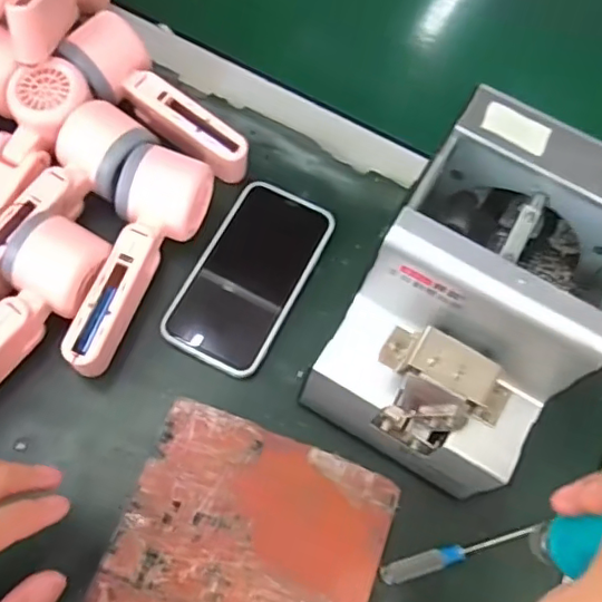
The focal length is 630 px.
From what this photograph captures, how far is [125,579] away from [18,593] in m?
0.06

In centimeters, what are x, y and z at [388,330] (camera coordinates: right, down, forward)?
(5.0, 1.7, 37.0)

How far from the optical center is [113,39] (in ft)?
1.54

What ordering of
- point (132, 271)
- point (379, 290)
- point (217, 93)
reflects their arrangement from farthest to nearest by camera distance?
1. point (217, 93)
2. point (132, 271)
3. point (379, 290)

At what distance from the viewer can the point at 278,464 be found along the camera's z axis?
373 mm

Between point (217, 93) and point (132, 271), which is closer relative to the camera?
point (132, 271)

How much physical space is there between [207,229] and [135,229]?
0.06 metres

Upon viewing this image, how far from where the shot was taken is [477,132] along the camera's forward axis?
0.36 meters

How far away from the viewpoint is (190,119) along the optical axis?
1.536 feet

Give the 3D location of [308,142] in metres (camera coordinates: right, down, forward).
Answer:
(0.005, -0.128, 0.515)

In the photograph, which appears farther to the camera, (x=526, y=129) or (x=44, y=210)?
(x=44, y=210)

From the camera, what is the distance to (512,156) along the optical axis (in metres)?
0.36

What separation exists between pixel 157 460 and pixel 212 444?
33 millimetres

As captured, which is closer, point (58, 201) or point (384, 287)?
point (384, 287)

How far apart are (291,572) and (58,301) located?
0.22m

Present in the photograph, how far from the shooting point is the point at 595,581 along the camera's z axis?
25.3cm

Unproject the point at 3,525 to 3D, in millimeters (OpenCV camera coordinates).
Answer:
(-137, 104, 281)

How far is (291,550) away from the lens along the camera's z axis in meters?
0.36

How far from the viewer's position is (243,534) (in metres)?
0.35

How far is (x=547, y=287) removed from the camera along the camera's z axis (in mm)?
317

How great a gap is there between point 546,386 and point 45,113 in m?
0.38

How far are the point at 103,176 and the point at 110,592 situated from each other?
0.27 m

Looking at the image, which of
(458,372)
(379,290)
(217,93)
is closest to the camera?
(458,372)
